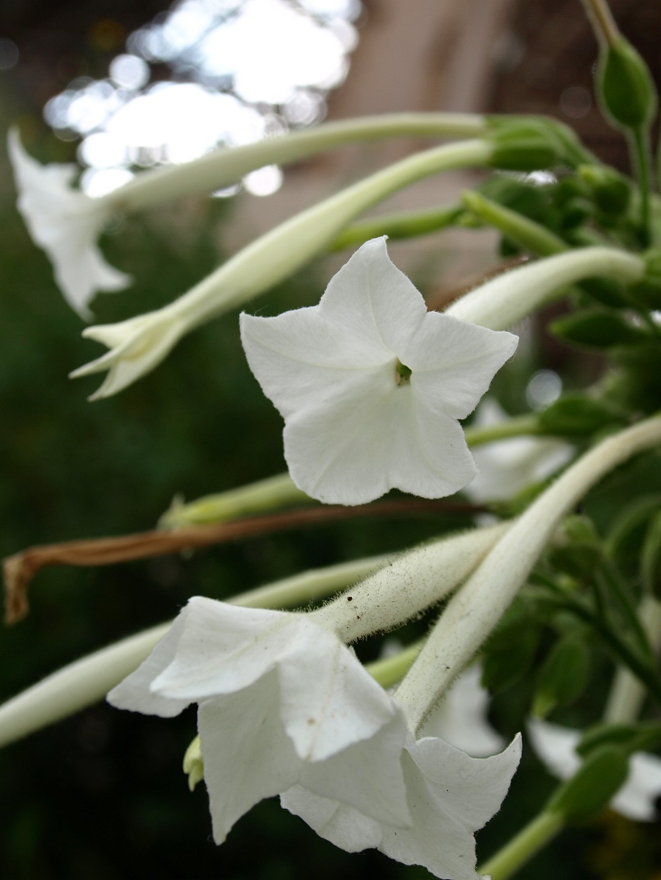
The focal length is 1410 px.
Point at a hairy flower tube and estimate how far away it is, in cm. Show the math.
Pixel: (157, 187)
Edges: (30, 232), (481, 116)
Apparent size = √((481 − 30)² + (232 − 116)²) = 466 px
True size ≈ 8.3 cm
Distance from the camera = focal length × true size ÷ apparent size = 1410 × 8.3 ÷ 466 = 25.1 cm
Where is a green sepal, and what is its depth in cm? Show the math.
Pixel: (597, 329)
Edges: (549, 325), (648, 334)
Apparent size = √((648 − 549)² + (334 − 325)²) = 99 px
True size ≈ 1.6 cm
Distance from the camera = focal length × true size ÷ apparent size = 1410 × 1.6 ÷ 99 = 22.8 cm
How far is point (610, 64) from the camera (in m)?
0.230
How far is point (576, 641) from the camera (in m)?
0.233
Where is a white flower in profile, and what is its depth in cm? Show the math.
Pixel: (273, 710)
Edges: (157, 647), (403, 784)
Apparent size = √((403 − 157)² + (784 − 647)²) = 282 px
True size ≈ 3.2 cm
Distance from the camera = focal length × true size ÷ apparent size = 1410 × 3.2 ÷ 282 = 16.0 cm
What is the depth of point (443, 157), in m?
0.235
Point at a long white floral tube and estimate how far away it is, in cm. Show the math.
Pixel: (258, 267)
Edges: (75, 376), (479, 140)
Apparent size = √((479 − 75)² + (376 − 140)²) = 468 px
True size ≈ 7.1 cm
Distance from the camera = focal length × true size ÷ apparent size = 1410 × 7.1 ÷ 468 = 21.4 cm
